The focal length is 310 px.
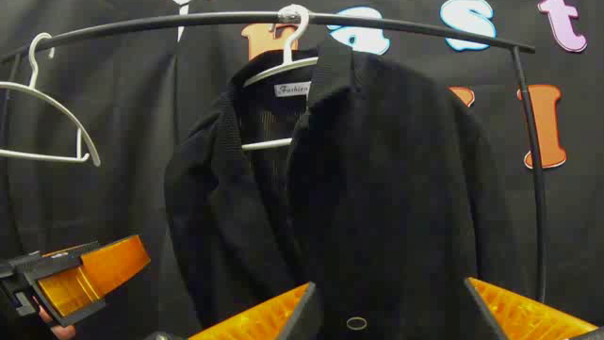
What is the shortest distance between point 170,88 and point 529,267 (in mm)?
1447

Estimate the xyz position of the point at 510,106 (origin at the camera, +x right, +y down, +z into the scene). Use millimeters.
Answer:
(625, -215, 736)

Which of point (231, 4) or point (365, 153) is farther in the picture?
point (231, 4)

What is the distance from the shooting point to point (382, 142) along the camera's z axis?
27.0 centimetres

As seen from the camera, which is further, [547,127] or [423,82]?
[547,127]

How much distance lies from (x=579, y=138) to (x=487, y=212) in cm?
83.4

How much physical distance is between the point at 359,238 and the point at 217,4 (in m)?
1.36

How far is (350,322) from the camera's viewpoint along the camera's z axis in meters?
0.31

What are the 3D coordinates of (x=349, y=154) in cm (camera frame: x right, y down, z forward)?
(4.4, -1.6, 27.9)

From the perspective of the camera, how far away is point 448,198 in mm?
233

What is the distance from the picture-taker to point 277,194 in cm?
37.5

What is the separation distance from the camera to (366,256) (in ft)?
0.94

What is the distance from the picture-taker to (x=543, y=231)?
35.4 centimetres

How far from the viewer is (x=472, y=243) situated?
8.68 inches

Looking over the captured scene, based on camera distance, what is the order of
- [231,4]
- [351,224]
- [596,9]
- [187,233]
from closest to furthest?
[351,224] → [187,233] → [596,9] → [231,4]

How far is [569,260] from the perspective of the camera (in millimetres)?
636

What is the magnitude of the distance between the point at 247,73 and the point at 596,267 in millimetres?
1172

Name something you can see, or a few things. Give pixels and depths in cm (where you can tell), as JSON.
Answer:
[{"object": "black rail", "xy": [394, 24], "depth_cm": 36.4}, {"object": "white hanger", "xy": [285, 67]}, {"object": "dark jacket", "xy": [366, 213], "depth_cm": 28.0}]
